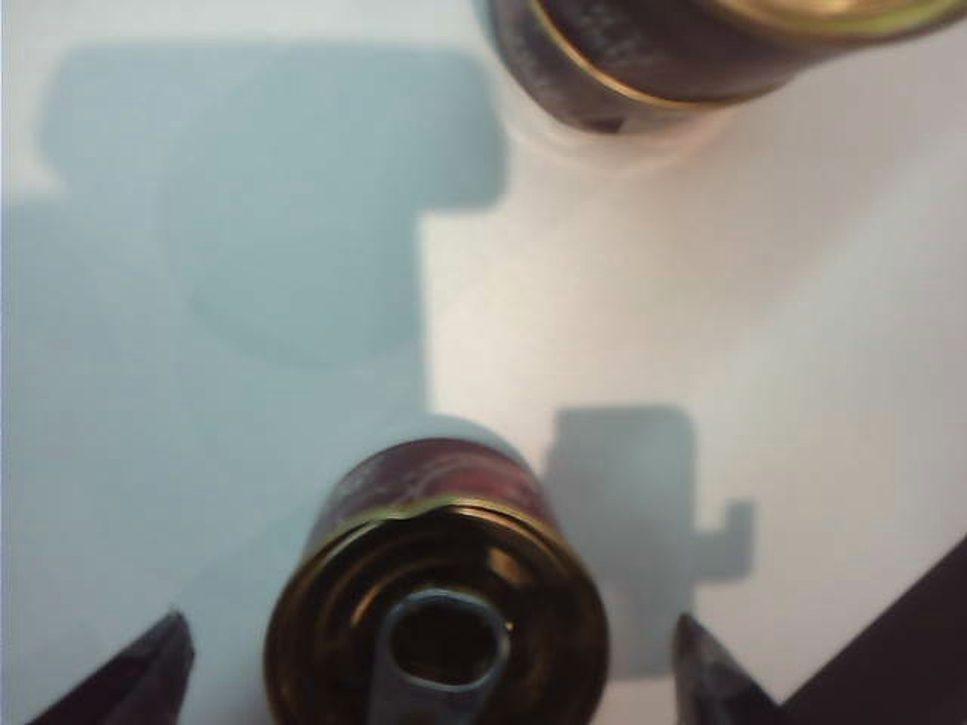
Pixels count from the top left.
I want to know how far the red can at x=437, y=603 is from the camera. I need it in millimeters. 107
